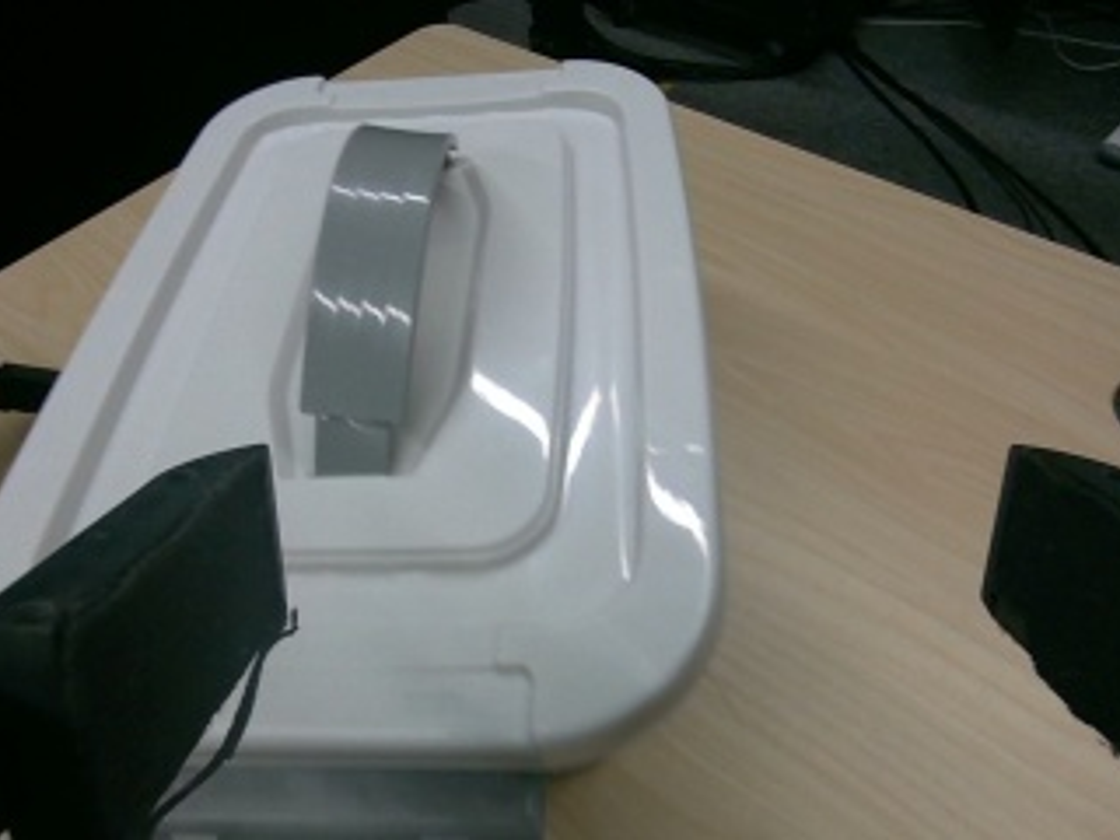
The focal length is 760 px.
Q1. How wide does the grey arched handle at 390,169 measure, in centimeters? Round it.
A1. Looks like 3 cm.

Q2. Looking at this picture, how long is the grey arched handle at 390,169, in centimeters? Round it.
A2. That's around 10 cm.

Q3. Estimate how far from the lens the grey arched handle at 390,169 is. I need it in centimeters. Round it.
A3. The depth is 21 cm.

